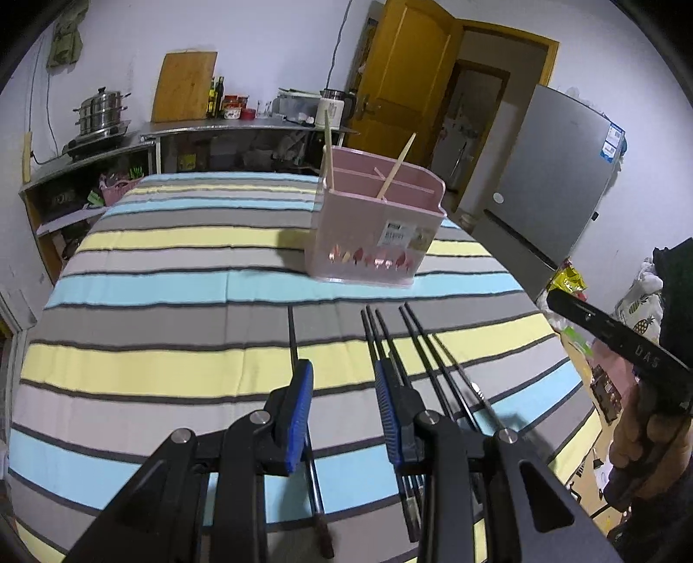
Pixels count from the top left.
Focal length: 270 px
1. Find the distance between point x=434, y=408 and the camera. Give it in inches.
8.7 inches
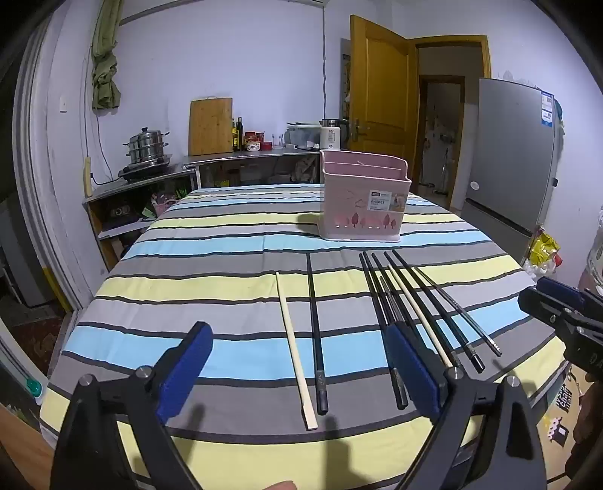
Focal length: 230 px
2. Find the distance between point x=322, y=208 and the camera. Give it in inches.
14.9 inches
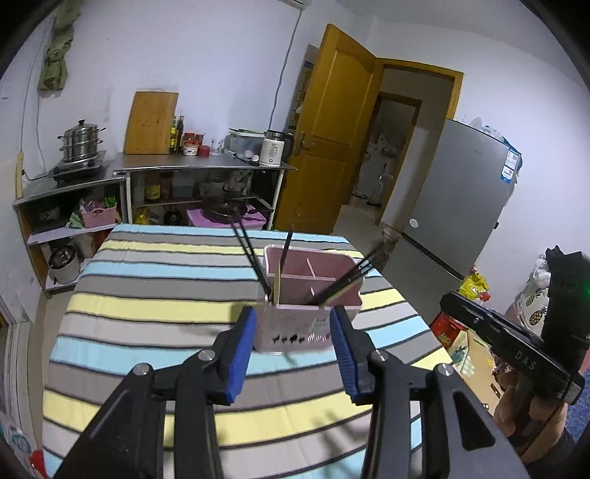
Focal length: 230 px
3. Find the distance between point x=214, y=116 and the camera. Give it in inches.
53.4 inches
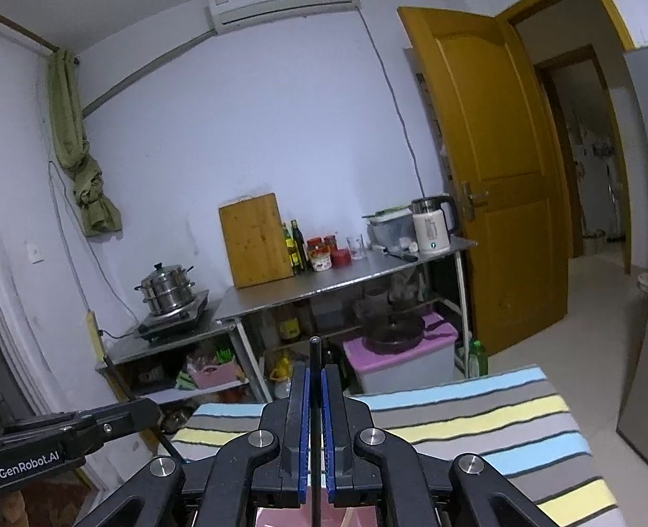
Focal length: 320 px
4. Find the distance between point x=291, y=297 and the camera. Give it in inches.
48.9 inches
